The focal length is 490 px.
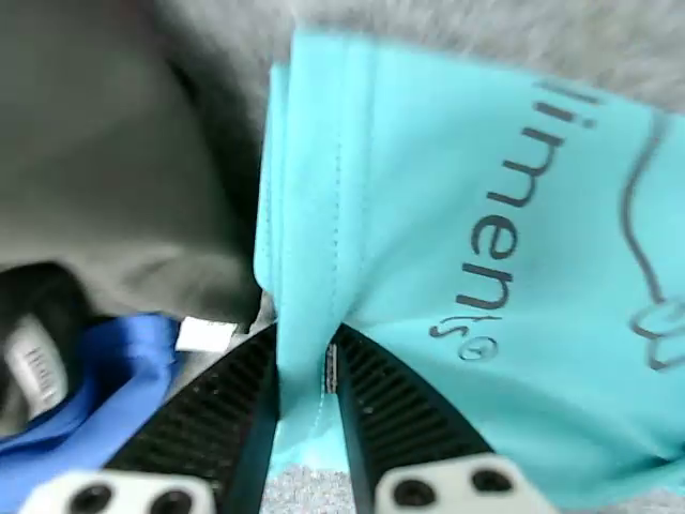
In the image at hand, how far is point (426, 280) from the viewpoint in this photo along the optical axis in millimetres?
141

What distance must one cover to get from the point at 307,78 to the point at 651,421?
0.158m

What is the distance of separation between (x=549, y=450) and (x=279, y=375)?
10.8 centimetres

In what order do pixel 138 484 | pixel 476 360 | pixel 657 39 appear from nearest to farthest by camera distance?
pixel 138 484 < pixel 657 39 < pixel 476 360

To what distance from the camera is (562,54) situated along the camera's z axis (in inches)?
4.74

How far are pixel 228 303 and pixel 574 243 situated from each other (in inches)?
3.80

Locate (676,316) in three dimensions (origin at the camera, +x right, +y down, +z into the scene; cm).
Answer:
(10.3, 2.0, 14.5)

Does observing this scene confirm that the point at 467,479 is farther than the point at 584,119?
No

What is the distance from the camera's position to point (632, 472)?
17.6 cm

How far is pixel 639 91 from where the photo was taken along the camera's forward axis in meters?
0.124

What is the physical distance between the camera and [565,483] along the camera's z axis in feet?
0.576

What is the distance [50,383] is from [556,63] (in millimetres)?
154

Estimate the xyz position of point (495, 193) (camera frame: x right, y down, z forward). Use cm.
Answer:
(4.5, -1.5, 13.1)

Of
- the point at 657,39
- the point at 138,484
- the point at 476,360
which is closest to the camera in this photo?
the point at 138,484

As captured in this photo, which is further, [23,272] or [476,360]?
[476,360]

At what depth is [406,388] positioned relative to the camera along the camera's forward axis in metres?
0.099

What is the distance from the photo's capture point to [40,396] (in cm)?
12.8

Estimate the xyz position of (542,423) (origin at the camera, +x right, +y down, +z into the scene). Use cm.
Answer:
(7.2, 5.9, 16.6)

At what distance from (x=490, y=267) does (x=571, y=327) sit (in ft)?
0.112

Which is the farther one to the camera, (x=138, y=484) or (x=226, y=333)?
(x=226, y=333)

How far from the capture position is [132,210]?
0.085m

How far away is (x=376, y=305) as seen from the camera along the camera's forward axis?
143 millimetres

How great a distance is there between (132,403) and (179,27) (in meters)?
0.111
